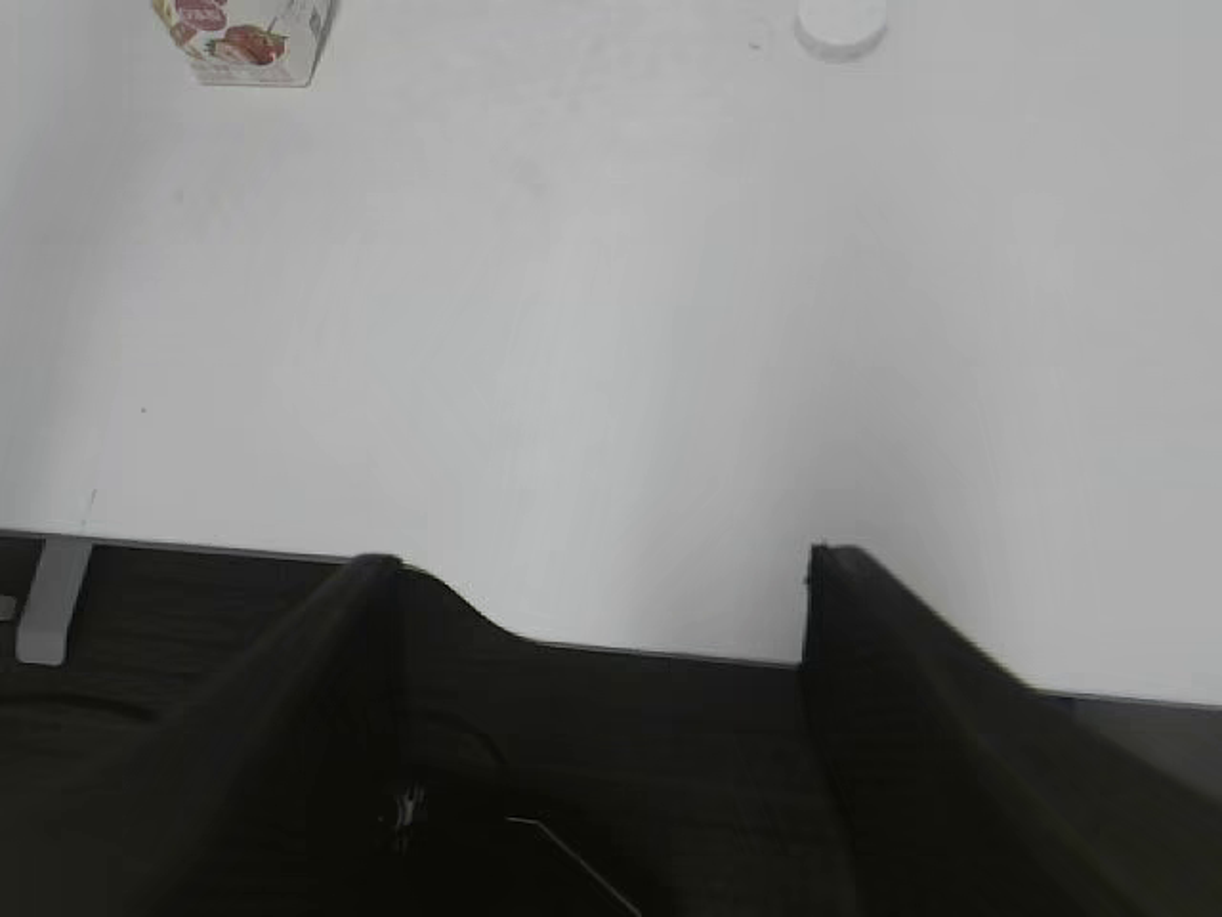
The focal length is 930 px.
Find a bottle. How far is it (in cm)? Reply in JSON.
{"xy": [245, 44], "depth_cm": 40.5}
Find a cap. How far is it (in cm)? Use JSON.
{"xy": [842, 29], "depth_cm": 41.0}
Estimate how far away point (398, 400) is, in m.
0.374
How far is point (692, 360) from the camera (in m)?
0.369
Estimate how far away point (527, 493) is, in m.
0.356
